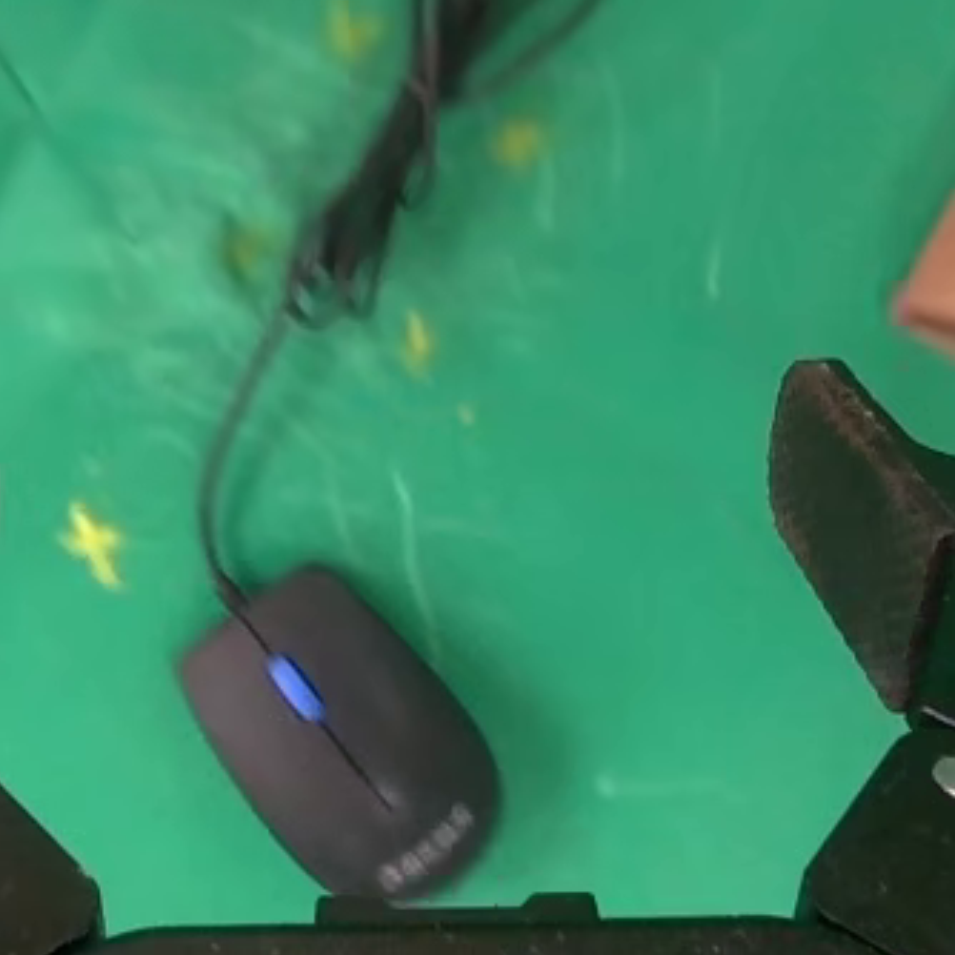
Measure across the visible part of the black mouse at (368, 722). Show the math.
Physical span ≈ 5.6 cm
Edge pixels: (260, 813), (429, 672)
Span in the image = √((429 - 260)² + (813 - 672)²) = 220 px
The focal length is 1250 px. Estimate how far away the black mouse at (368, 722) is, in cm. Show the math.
Distance = focal length · physical span / span in the image = 1250 · 5.6 / 220 = 31.8 cm
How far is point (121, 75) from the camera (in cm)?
27.6
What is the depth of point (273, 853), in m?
0.34
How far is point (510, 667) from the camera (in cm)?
34.9
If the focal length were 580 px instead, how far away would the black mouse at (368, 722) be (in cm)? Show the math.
Distance = focal length · physical span / span in the image = 580 · 5.6 / 220 = 14.8 cm
